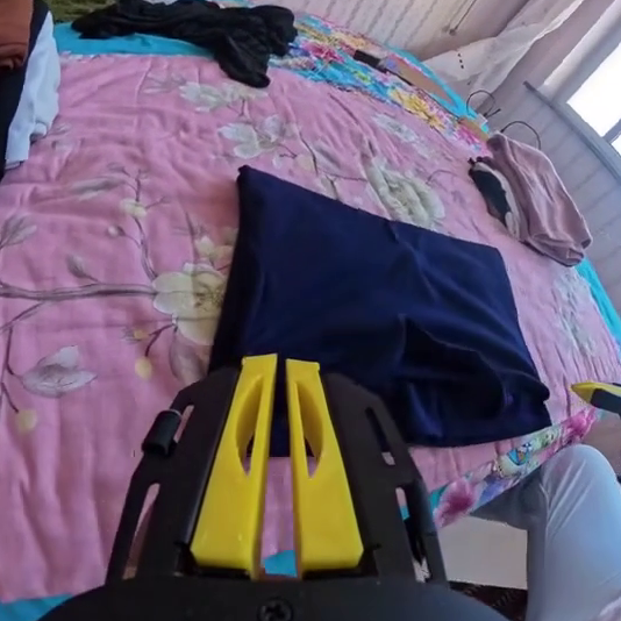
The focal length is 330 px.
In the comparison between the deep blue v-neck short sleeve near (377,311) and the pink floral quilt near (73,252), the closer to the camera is the pink floral quilt.
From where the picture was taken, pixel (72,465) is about 17.9 cm away.
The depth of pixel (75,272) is 24.7 cm.
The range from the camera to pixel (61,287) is 23.5 cm.
